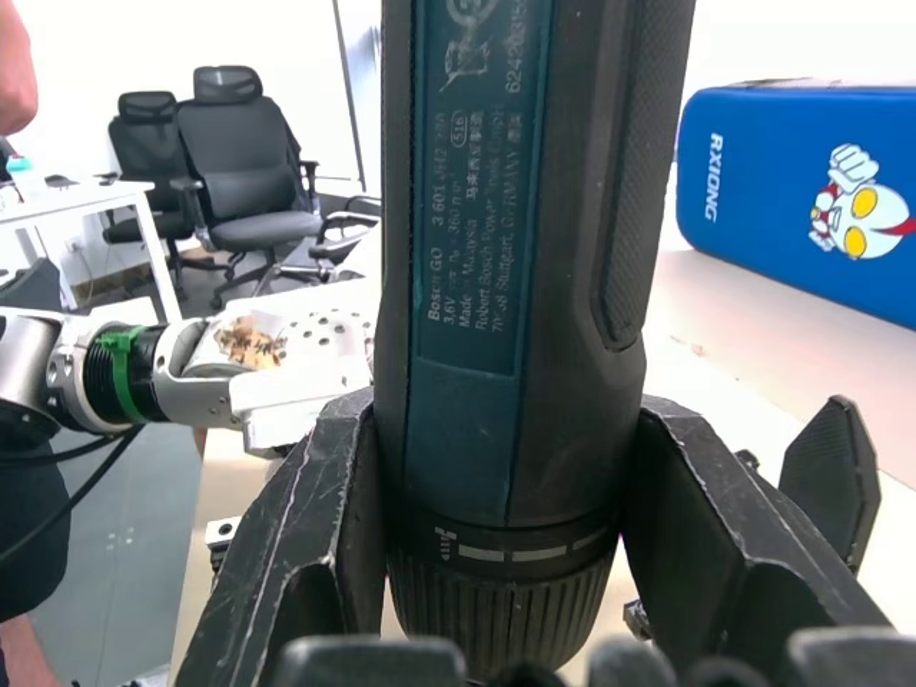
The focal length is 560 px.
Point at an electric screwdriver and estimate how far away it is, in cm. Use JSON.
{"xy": [530, 122], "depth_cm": 5.6}
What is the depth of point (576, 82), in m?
0.055
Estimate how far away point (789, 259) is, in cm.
52.9
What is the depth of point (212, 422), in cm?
29.0
